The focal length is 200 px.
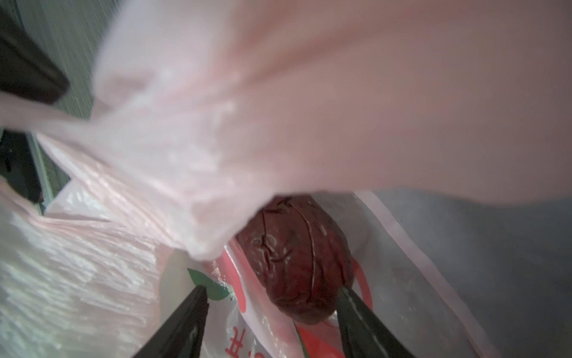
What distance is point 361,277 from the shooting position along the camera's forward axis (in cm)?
14.1

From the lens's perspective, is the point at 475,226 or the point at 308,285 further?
the point at 475,226

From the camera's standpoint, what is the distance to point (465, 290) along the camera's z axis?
127mm

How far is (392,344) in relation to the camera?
6.2cm

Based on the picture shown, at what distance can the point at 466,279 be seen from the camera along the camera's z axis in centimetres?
12.8

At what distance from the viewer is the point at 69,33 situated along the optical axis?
232 millimetres

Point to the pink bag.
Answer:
[155,216]

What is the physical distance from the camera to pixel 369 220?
14.4 centimetres

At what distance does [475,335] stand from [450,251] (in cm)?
4.8

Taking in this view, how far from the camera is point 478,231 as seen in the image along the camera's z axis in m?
0.129

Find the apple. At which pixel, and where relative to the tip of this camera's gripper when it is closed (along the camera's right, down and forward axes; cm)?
(297, 260), offset (1.0, -1.3, 0.6)

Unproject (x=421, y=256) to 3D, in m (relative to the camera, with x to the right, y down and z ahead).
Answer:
(0.097, 0.048, 0.134)

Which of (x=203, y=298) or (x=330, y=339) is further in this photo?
(x=330, y=339)

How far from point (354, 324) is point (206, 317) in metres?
0.055

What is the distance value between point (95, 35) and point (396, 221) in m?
0.346

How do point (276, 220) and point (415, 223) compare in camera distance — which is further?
point (415, 223)

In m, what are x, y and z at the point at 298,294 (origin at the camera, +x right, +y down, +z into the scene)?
(0.011, 0.053, 0.101)

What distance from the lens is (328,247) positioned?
10.7 cm
